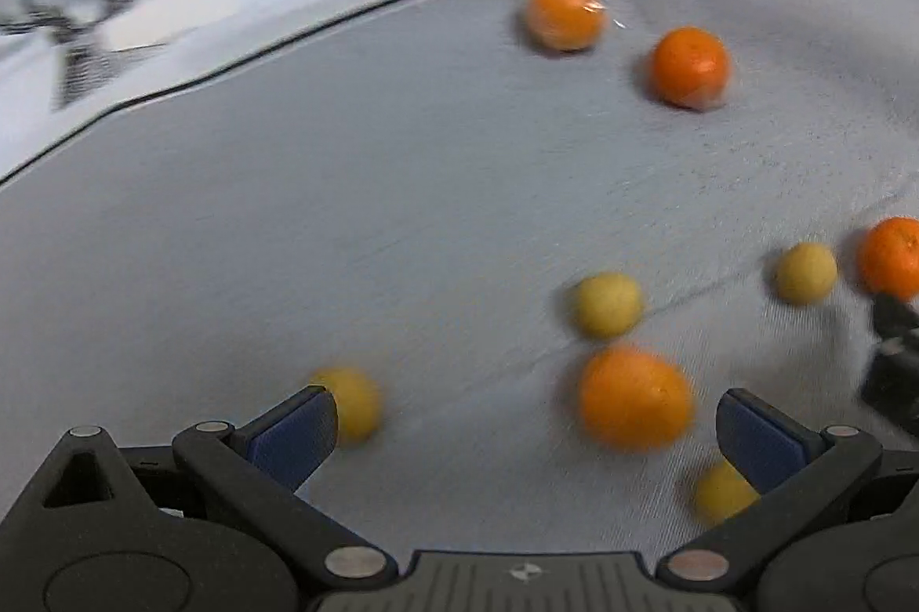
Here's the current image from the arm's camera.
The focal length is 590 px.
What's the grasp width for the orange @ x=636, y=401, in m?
Roughly 0.039 m

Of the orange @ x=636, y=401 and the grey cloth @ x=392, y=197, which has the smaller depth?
The orange

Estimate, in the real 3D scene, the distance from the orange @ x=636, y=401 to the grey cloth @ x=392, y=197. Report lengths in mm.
Roughly 133 mm

